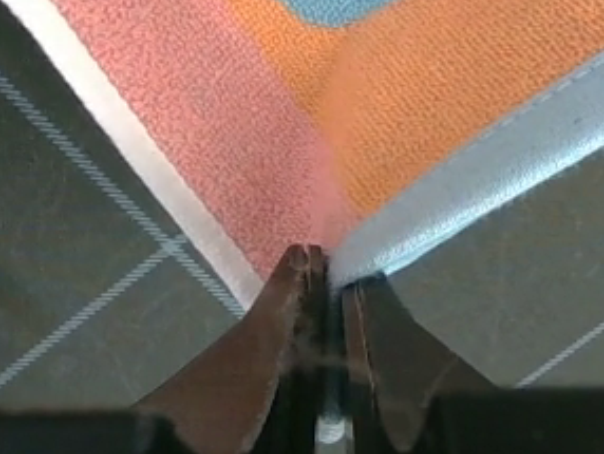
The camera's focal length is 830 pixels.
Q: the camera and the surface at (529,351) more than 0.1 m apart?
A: Yes
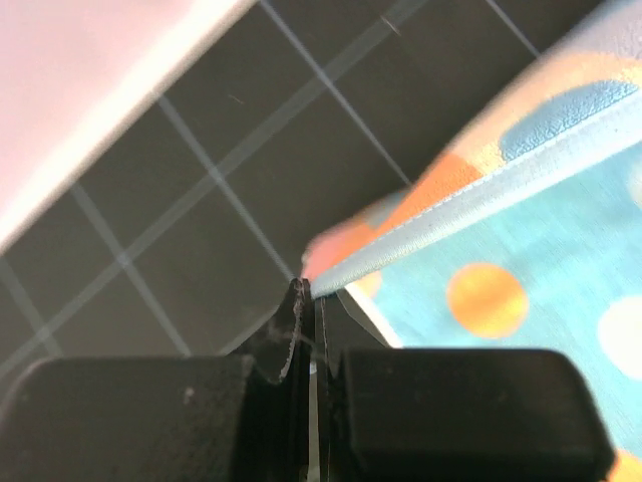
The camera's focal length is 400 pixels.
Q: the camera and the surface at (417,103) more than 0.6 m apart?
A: No
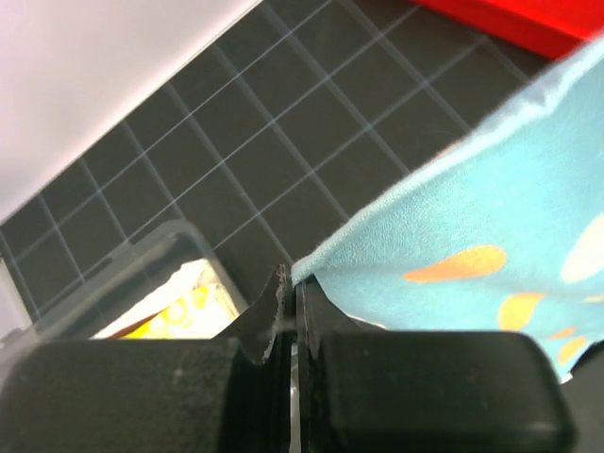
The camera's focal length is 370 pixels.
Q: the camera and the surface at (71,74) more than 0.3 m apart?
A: Yes
